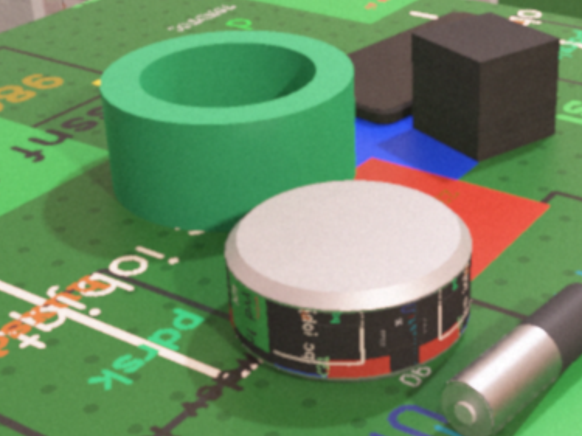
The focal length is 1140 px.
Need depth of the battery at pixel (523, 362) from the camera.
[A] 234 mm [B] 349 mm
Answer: B
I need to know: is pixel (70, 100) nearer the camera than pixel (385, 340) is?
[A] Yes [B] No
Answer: B
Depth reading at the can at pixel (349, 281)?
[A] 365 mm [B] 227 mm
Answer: A
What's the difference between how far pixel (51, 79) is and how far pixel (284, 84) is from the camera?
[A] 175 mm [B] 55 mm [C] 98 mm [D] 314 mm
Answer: C
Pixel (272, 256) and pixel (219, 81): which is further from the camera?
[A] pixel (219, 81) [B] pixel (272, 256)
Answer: A
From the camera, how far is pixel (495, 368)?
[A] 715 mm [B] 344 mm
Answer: B
